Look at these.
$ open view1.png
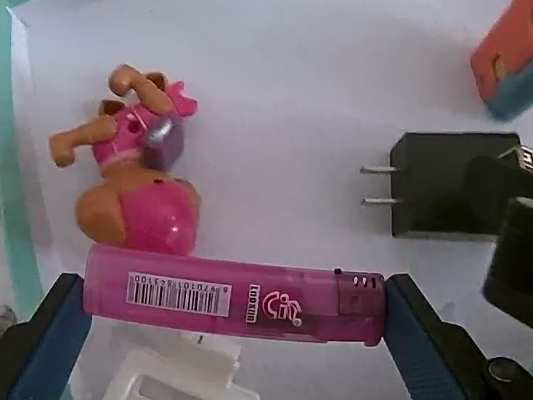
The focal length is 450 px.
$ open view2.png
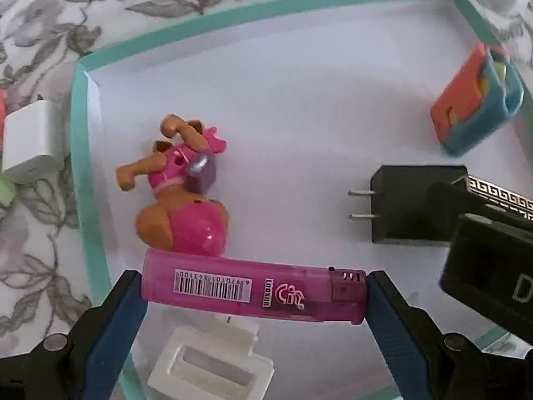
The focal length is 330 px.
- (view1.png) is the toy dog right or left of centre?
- left
